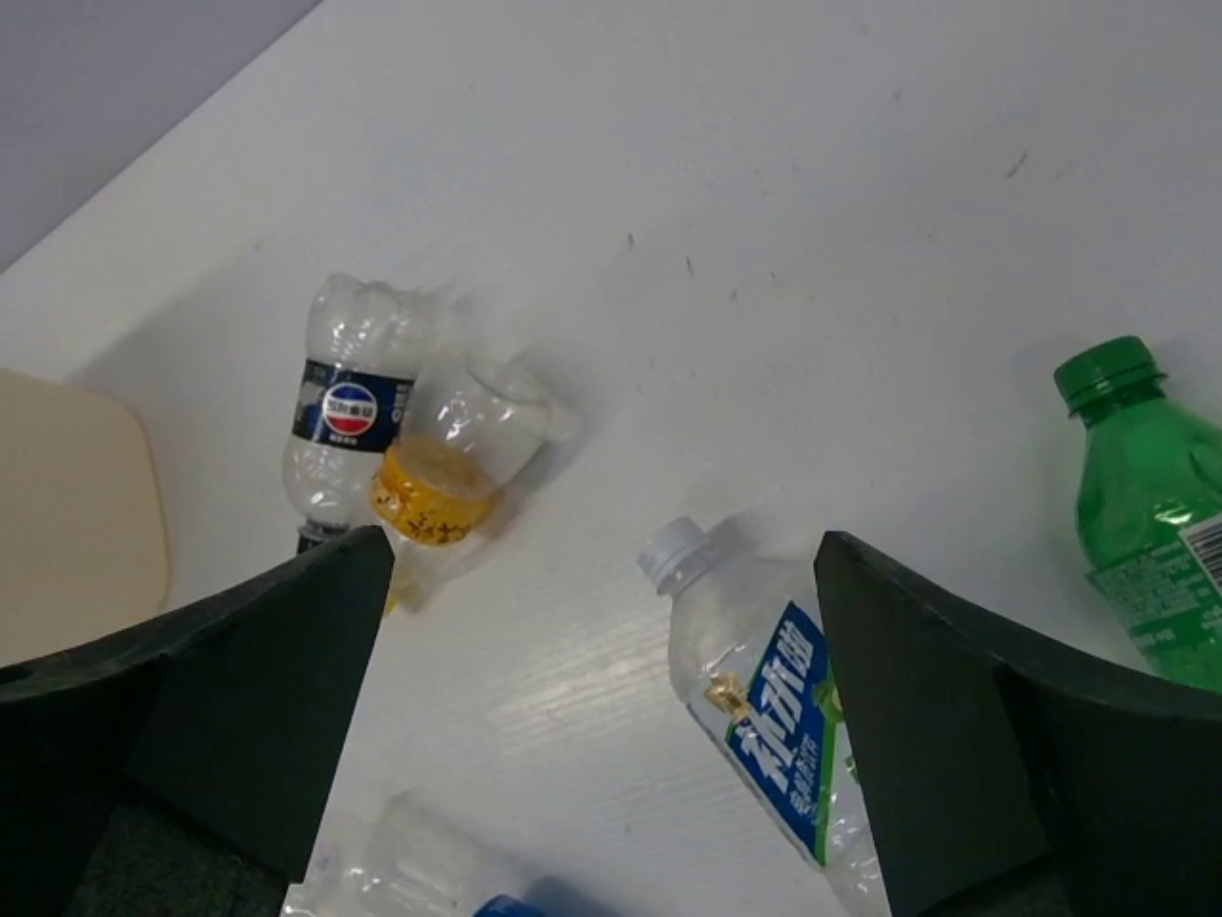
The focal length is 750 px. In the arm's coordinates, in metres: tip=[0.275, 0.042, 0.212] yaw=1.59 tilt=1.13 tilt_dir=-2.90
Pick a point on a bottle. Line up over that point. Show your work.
Bottle: pixel (367, 329)
Going straight down, the gripper lands at: (786, 578)
Offset right in the picture ≈ -0.203 m
Offset up in the picture ≈ 0.126 m
Picture right, in the arm's axes = (cos(yaw), sin(yaw)) = (cos(1.59), sin(1.59)) = (-0.019, 1.000)
Picture up, in the arm's axes = (-sin(yaw), cos(yaw)) = (-1.000, -0.019)
Move = offset right × picture right + offset up × picture up = -0.203 × (-0.019, 1.000) + 0.126 × (-1.000, -0.019) = (-0.122, -0.205) m
Goal = tip + move = (0.275, 0.042) + (-0.122, -0.205) = (0.153, -0.163) m
Length of the move = √((-0.122)² + (-0.205)²) = 0.239 m
Lined up already (within 0.02 m)? 0.239 ≥ 0.02, so no
